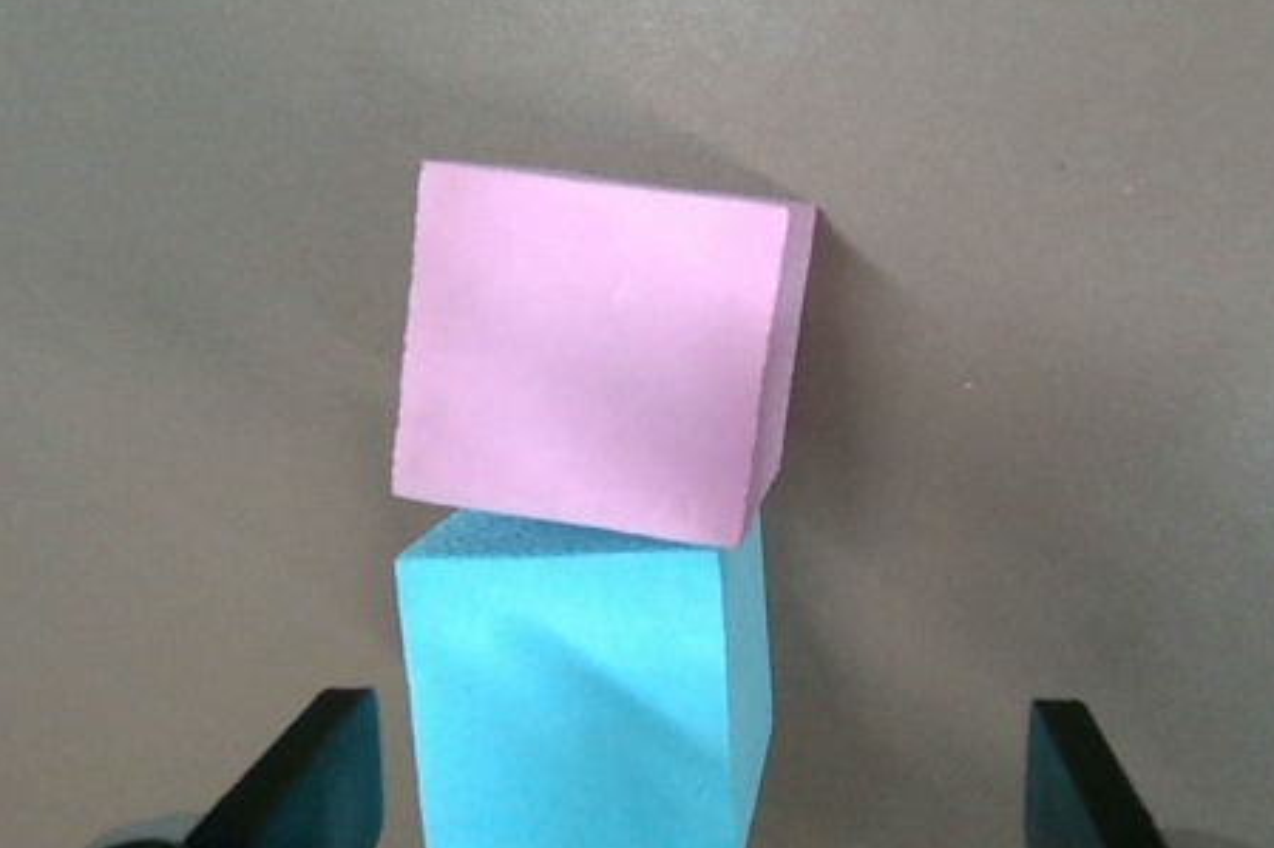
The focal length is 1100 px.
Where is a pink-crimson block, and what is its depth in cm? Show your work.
Pixel: (600, 327)
Edge pixels: (577, 523), (619, 185)
Apparent size = sqrt((619 - 577)^2 + (523 - 185)^2) = 341 px
True size ≈ 5.9 cm
Depth = focal length * true size / apparent size = 1100 * 5.9 / 341 = 19.0 cm
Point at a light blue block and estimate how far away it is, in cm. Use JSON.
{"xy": [585, 665], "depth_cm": 19.5}
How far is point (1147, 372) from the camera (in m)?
0.24
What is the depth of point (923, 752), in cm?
25.2
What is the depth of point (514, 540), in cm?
20.3
